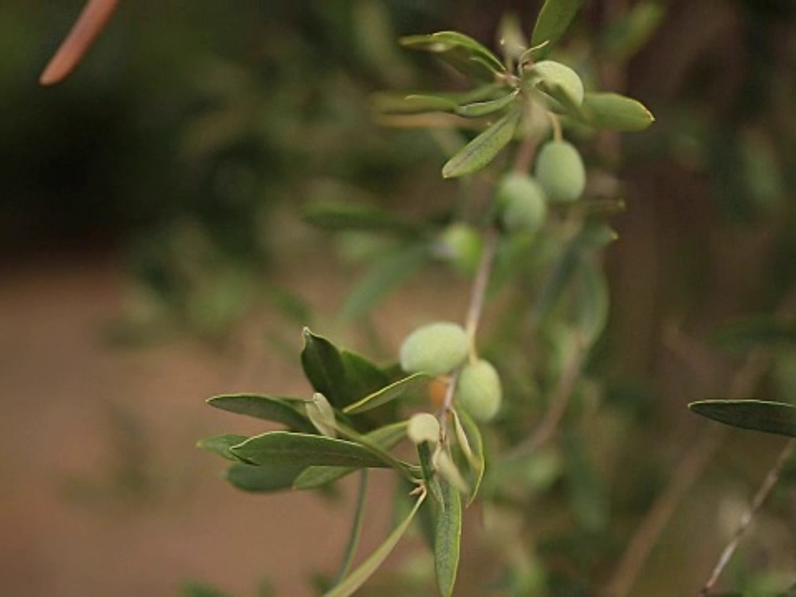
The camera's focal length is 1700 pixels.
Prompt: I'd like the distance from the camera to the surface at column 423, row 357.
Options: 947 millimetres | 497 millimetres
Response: 497 millimetres

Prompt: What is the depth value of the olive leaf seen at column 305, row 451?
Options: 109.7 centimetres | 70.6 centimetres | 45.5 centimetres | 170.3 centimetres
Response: 45.5 centimetres

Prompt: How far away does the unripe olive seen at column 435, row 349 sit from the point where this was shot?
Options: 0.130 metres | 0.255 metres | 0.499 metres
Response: 0.499 metres

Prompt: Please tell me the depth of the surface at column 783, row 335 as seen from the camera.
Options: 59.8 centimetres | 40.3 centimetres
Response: 59.8 centimetres

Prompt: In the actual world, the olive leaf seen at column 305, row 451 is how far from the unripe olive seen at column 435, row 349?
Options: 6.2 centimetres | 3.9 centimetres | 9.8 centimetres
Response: 6.2 centimetres

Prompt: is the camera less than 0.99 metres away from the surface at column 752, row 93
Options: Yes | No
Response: Yes

